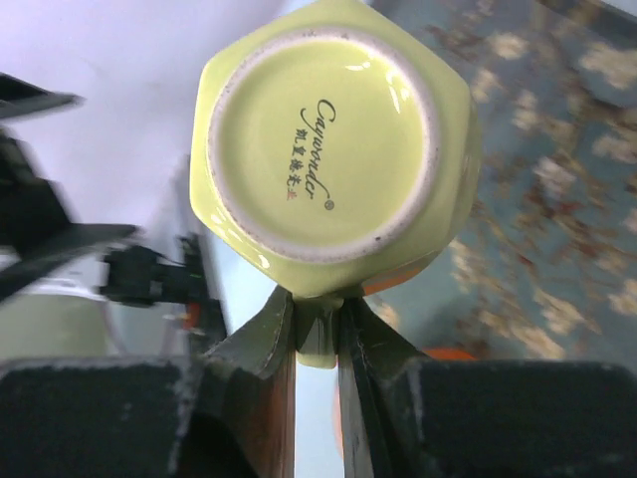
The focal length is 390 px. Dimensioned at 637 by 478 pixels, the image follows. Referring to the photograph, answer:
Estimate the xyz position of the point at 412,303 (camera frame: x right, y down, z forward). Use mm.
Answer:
(76, 53, 331)

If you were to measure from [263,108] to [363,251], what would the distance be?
4.0 centimetres

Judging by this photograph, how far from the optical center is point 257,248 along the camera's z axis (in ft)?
0.29

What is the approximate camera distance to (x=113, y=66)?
0.65 metres

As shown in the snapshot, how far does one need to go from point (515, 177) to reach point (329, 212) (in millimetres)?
239

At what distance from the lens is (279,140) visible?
9.0cm

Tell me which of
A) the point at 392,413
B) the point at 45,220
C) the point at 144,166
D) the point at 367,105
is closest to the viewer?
the point at 392,413

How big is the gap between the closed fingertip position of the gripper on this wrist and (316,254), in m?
0.06

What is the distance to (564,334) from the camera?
0.24 metres

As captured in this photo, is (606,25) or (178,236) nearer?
(606,25)

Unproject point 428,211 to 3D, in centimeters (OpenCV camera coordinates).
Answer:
(2.4, -0.7, 8.8)

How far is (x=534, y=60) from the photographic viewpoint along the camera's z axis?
0.28 meters

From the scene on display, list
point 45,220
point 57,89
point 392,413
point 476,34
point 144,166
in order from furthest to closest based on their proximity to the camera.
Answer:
point 144,166 > point 57,89 > point 476,34 > point 45,220 > point 392,413

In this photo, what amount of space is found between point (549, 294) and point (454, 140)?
0.693 feet

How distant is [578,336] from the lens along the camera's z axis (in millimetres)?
234

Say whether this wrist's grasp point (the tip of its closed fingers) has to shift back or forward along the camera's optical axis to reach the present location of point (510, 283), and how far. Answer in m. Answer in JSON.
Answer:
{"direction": "forward", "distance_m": 0.121}

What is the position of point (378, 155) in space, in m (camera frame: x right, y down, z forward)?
(0.012, -0.019, 0.087)

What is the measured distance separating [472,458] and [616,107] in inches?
11.37

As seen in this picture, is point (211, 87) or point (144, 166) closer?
point (211, 87)

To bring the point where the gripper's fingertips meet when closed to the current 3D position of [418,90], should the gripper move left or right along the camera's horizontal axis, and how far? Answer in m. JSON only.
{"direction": "right", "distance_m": 0.022}

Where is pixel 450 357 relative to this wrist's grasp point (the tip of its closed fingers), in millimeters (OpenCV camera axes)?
(96, 69, 140)

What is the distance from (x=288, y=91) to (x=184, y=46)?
0.68 metres

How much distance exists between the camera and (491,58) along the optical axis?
1.020 feet

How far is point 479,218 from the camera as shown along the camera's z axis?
296mm

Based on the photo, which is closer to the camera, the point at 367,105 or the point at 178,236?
the point at 367,105

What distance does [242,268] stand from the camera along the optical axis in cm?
57.3

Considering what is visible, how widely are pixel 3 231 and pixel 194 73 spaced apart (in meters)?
0.53
